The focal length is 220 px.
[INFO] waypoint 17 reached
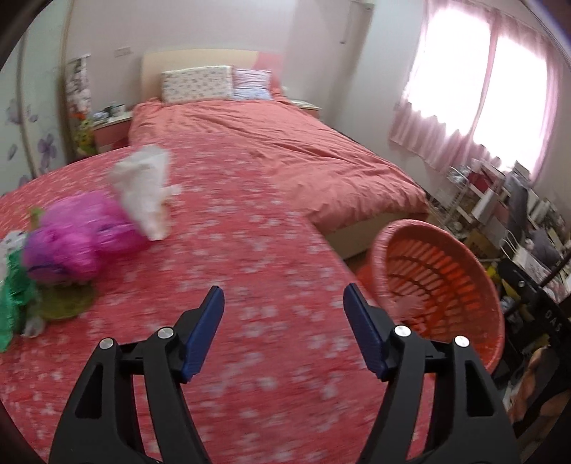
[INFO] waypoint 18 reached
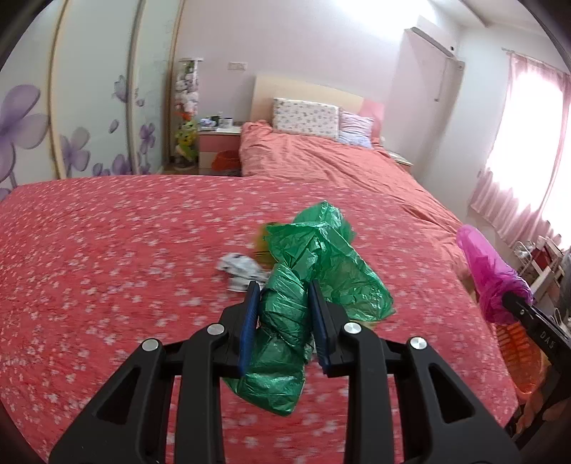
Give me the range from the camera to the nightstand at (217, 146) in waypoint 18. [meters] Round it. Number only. 1.9
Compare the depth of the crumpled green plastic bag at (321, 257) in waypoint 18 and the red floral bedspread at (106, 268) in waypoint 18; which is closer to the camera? crumpled green plastic bag
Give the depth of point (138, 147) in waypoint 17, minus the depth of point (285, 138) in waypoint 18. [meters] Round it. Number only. -1.4
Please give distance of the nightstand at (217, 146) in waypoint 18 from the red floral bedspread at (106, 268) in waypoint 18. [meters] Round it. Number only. 1.9
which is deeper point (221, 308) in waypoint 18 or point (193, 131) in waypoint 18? point (193, 131) in waypoint 18
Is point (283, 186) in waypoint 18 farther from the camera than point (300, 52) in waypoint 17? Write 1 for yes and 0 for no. 0
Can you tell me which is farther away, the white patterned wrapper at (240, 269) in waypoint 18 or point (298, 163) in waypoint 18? point (298, 163) in waypoint 18
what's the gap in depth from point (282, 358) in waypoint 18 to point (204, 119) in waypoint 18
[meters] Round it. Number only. 1.7
